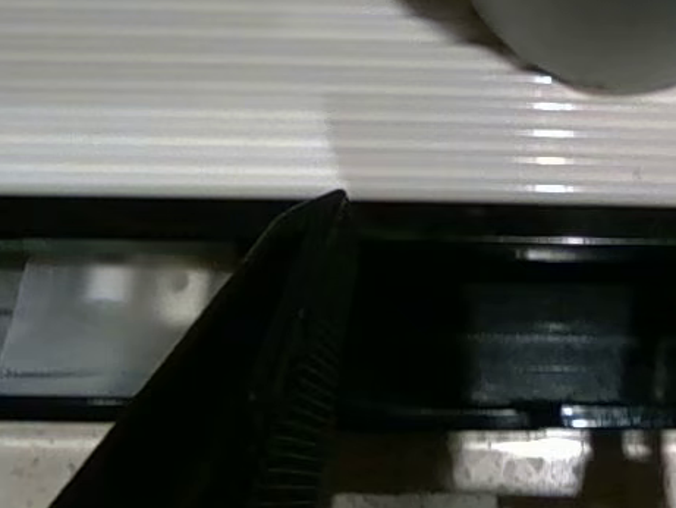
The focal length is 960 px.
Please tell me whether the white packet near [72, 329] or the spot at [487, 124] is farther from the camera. white packet near [72, 329]
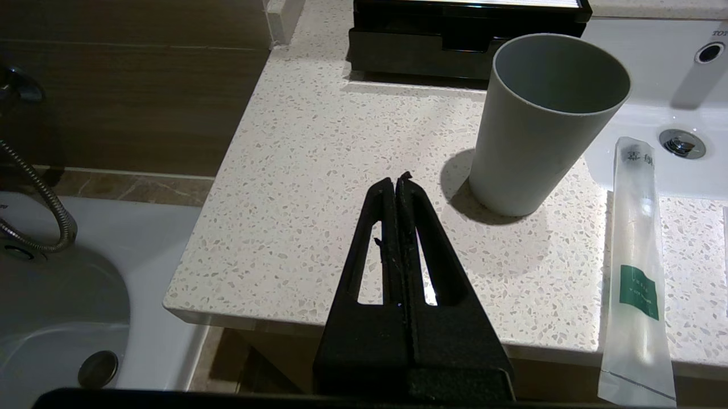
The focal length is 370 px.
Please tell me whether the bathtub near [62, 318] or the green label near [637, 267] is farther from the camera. bathtub
